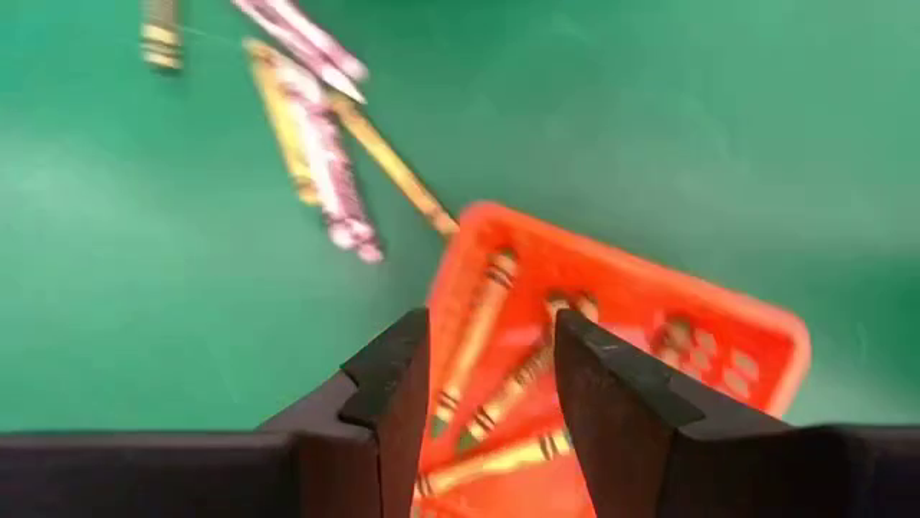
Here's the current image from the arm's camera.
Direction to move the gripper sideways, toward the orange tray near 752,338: right.
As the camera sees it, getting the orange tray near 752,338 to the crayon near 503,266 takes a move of 82 millimeters to the left, 24 millimeters up and 39 millimeters forward.
